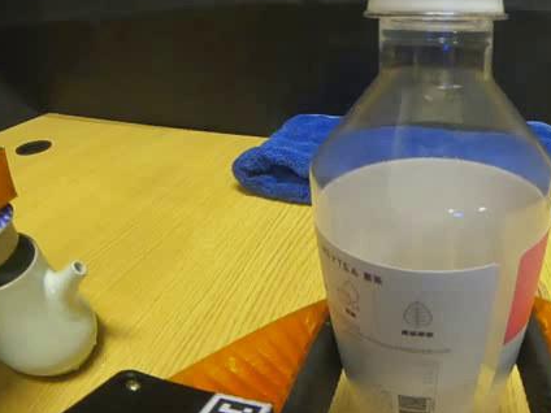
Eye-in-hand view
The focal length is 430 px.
Is point (196, 118) nearer than 360 mm to the camera or not?
A. No
B. Yes
-> A. No
Order point (450, 91) and point (204, 185) by distance to the camera: which is closest?
A. point (450, 91)
B. point (204, 185)
-> A. point (450, 91)
Find the depth of point (350, 39).
A. 716 mm
B. 389 mm
C. 211 mm
-> B. 389 mm
closer one? point (91, 177) / point (277, 203)
A. point (91, 177)
B. point (277, 203)
-> B. point (277, 203)
Estimate how far point (204, 185) lies from point (350, 39) in the physical scene.
A. 365 mm
B. 223 mm
C. 137 mm
D. 84 mm
-> B. 223 mm
what is distance of point (294, 195) to the camera
A. 211 mm
B. 131 mm
C. 341 mm
-> C. 341 mm
